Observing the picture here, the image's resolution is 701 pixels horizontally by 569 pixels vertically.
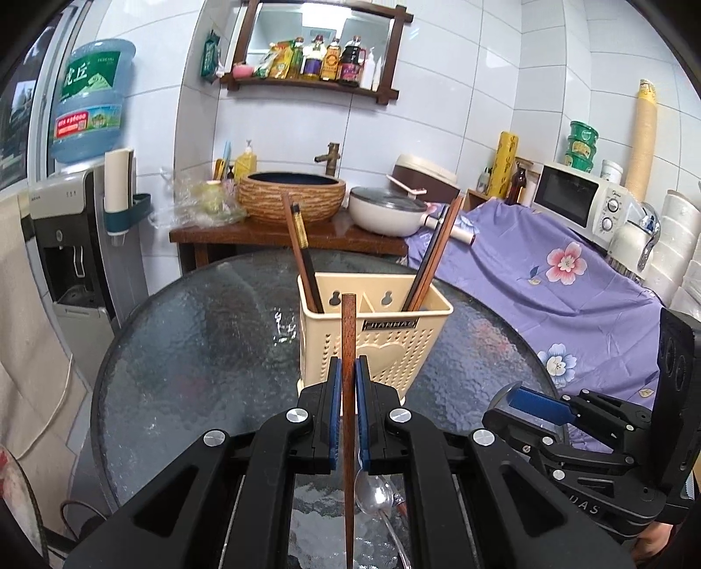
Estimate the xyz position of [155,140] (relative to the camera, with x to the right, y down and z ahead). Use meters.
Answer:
(-0.624, -0.495, 0.586)

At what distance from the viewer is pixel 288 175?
1.035 meters

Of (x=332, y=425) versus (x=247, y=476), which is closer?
(x=247, y=476)

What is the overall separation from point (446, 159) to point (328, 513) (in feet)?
4.688

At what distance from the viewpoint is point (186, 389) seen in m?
0.286

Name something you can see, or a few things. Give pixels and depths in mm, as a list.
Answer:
- matt wooden chopstick [348,346]: 126 mm

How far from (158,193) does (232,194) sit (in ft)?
0.901

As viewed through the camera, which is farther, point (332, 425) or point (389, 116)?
point (389, 116)

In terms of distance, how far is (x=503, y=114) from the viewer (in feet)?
3.463

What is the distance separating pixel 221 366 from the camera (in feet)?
1.096

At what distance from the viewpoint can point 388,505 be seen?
207 mm

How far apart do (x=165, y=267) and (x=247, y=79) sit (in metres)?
0.823

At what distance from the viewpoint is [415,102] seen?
1007 millimetres

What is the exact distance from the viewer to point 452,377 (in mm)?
388

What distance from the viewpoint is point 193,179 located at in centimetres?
73.4

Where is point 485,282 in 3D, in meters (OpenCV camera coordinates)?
(0.452, -0.041, 0.821)

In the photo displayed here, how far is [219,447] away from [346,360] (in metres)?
0.071

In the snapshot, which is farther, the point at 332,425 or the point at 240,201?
the point at 240,201
